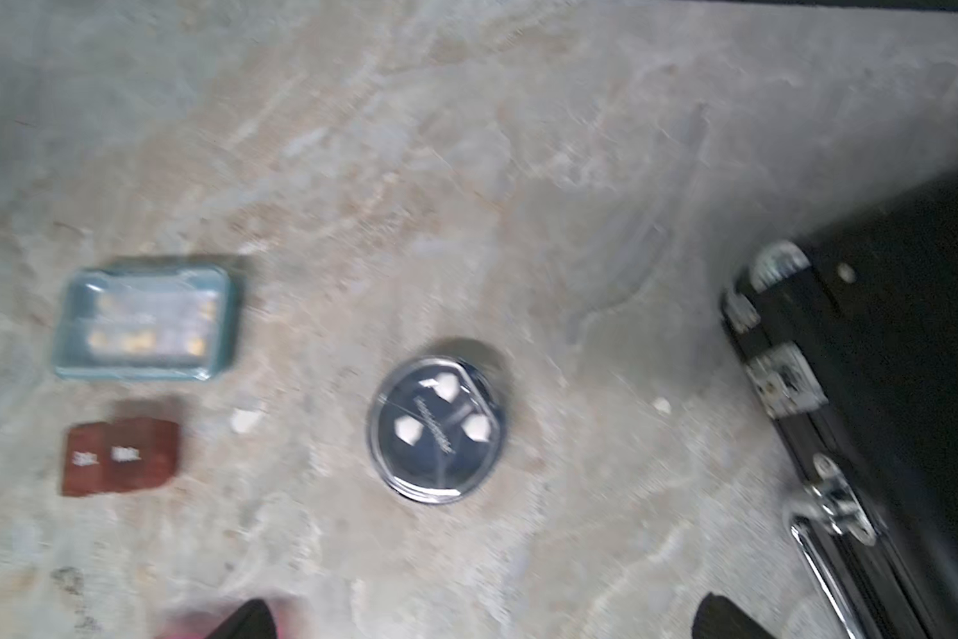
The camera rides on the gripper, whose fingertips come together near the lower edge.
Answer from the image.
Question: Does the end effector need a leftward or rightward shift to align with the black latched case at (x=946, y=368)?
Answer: Going by the photo, right.

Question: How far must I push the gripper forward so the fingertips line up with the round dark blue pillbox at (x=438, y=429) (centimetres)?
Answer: That'd be 14.7 cm.

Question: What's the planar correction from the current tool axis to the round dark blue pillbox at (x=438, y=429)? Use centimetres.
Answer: The gripper should go 2.0 cm to the left and 4.8 cm down.

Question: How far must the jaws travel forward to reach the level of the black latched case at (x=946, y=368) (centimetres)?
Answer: Approx. 9.2 cm.

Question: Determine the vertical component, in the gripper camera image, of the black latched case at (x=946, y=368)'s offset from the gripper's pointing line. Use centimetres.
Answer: 1.5 cm up.

